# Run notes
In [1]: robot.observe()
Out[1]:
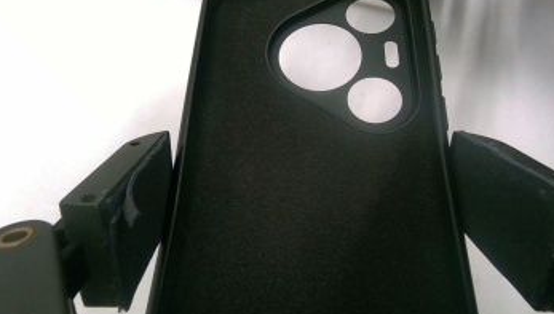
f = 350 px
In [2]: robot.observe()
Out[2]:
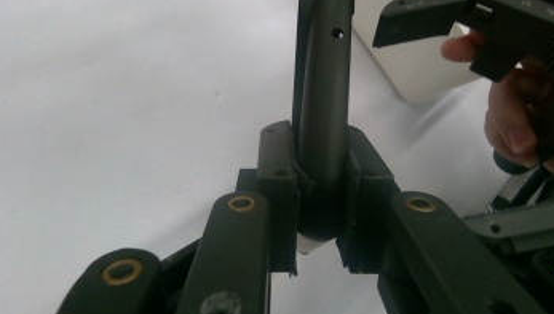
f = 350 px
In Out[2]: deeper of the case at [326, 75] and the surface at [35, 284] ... The surface at [35, 284].
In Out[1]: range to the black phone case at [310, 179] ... 9.3 cm.
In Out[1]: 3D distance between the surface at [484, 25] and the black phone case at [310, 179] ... 20.9 cm.
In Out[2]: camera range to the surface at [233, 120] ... 27.3 cm.
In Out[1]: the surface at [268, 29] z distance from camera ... 11.4 cm.
